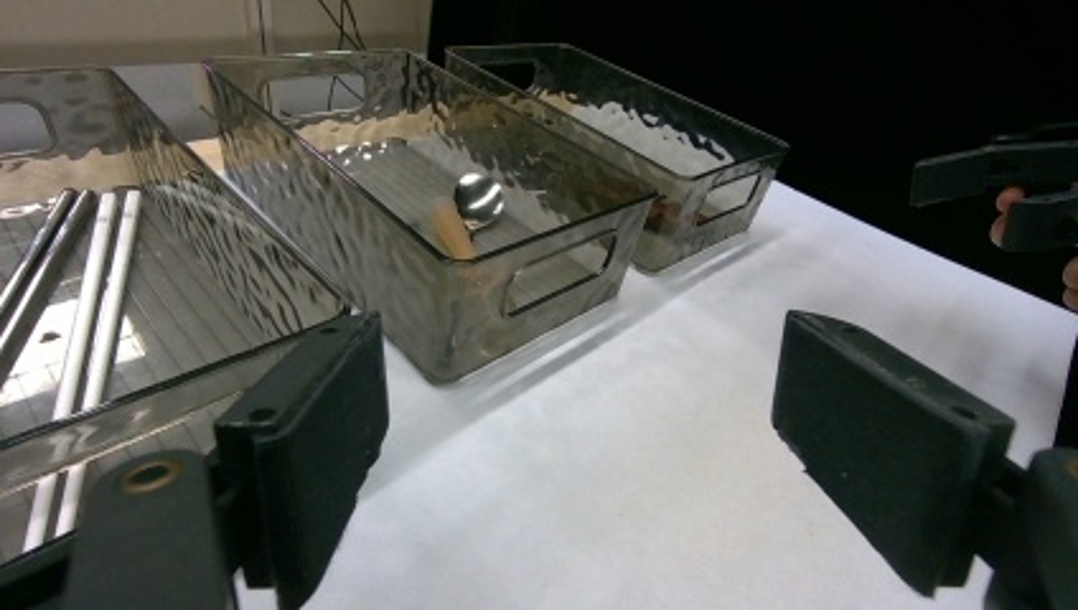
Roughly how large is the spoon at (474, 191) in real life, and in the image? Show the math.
Actual size ≈ 3.6 cm
Opposite edges: (466, 174), (489, 222)
Size in the image = √((489 - 466)² + (222 - 174)²) = 53 px
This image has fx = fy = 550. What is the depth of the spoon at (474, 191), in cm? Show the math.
Distance = focal length · actual size / size in the image = 550 · 3.6 / 53 = 37.4 cm
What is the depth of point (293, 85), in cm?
39.7
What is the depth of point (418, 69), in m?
0.437
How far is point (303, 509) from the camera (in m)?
0.070
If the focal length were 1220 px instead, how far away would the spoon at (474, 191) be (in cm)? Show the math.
Distance = focal length · actual size / size in the image = 1220 · 3.6 / 53 = 82.9 cm
